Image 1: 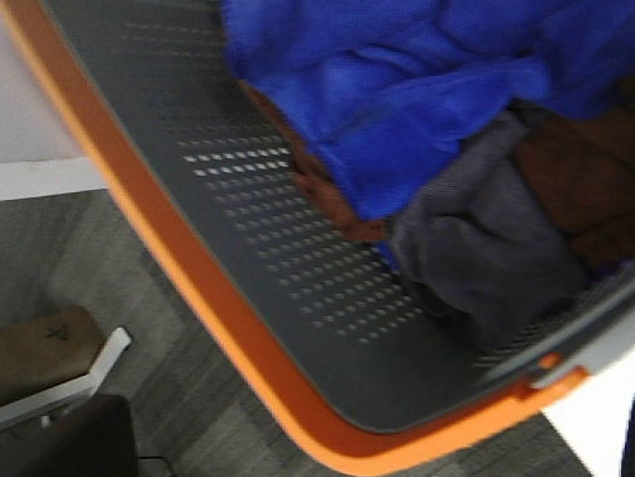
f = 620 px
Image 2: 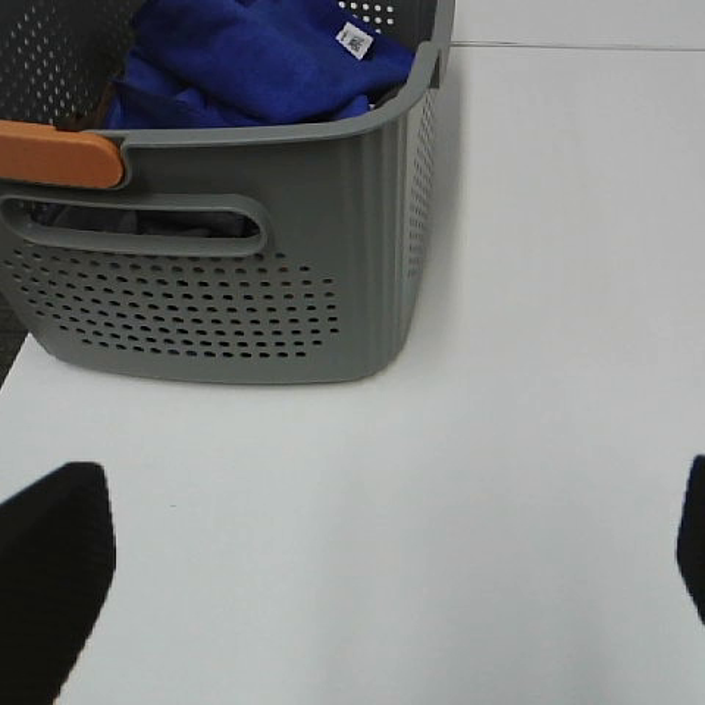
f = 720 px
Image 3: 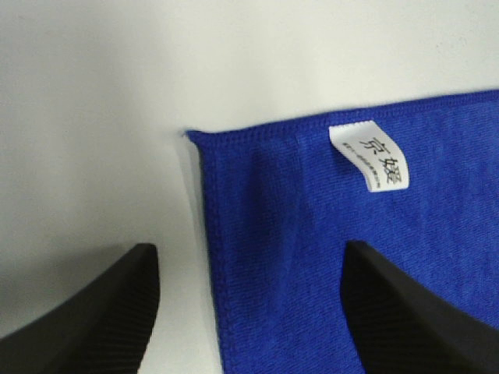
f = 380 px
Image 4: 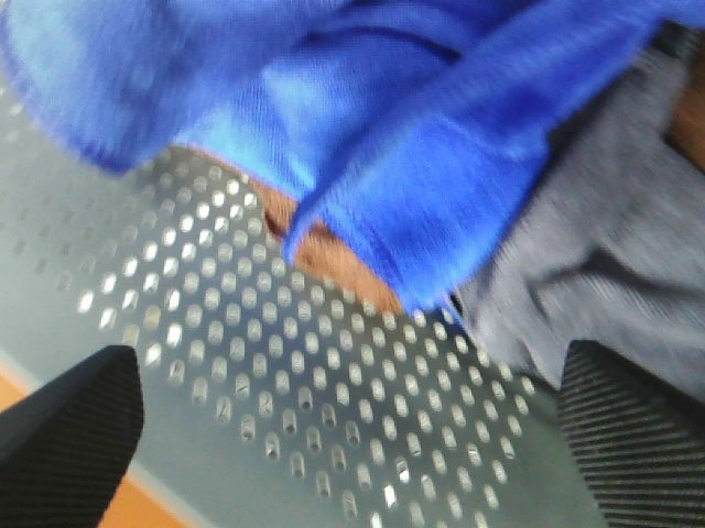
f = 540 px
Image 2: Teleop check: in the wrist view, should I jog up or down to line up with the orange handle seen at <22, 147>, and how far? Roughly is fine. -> Up: 0.03 meters.
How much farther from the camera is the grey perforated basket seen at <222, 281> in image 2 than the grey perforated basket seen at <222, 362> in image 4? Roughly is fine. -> 0.16 meters.
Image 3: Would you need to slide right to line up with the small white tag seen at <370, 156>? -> Yes.
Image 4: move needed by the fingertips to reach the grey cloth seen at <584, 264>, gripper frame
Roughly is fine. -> Right: 0.07 meters, up: 0.00 meters, forward: 0.05 meters.
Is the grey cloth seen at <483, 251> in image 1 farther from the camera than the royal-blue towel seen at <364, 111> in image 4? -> Yes.
